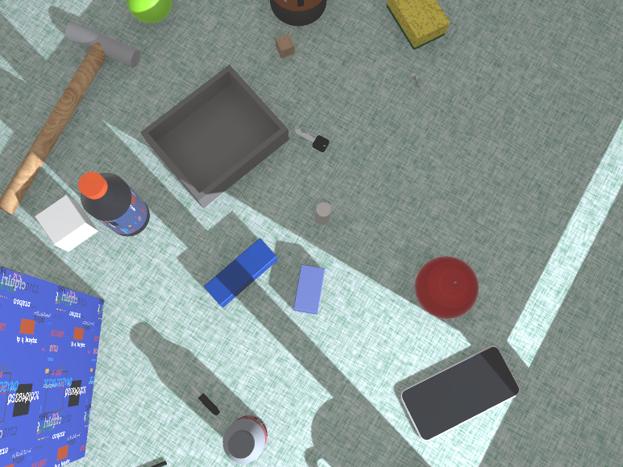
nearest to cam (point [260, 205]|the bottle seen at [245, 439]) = bottle seen at [245, 439]
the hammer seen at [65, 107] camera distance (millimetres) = 855
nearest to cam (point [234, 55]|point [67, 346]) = point [67, 346]
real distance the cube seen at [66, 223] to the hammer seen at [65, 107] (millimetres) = 182
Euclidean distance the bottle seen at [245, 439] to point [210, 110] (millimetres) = 467
